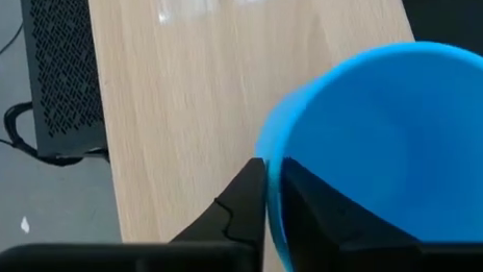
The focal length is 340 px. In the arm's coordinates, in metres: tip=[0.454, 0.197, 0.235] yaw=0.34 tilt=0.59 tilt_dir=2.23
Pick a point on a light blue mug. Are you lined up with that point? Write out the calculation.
Light blue mug: pixel (416, 127)
Spot straight below the gripper: (290, 181)
Gap right in the image: about 0.055 m
Gap up in the image: about 0.020 m
Image right, in the arm's axes = (cos(yaw), sin(yaw)) = (cos(0.34), sin(0.34)) = (0.943, 0.333)
Image up, in the arm's axes = (-sin(yaw), cos(yaw)) = (-0.333, 0.943)
Move = gap right * image right + gap up * image up = 0.055 * (0.943, 0.333) + 0.020 * (-0.333, 0.943) = (0.045, 0.037) m
Goal = tip + move = (0.454, 0.197) + (0.045, 0.037) = (0.499, 0.234) m
Distance to move = sqrt(0.045^2 + 0.037^2) = 0.058 m
Lined up (within 0.02 m)? 0.058 >= 0.02, so no
